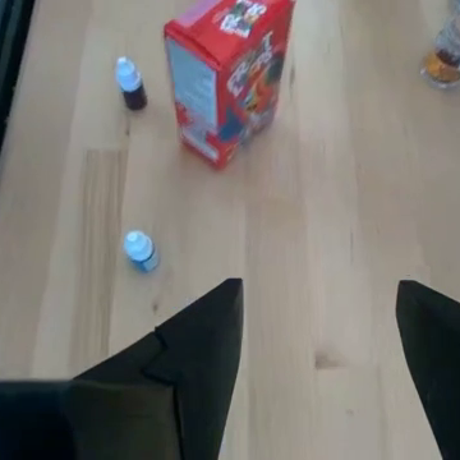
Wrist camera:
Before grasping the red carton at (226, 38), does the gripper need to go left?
yep
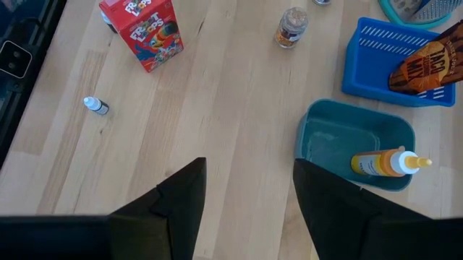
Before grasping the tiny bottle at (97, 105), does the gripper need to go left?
yep
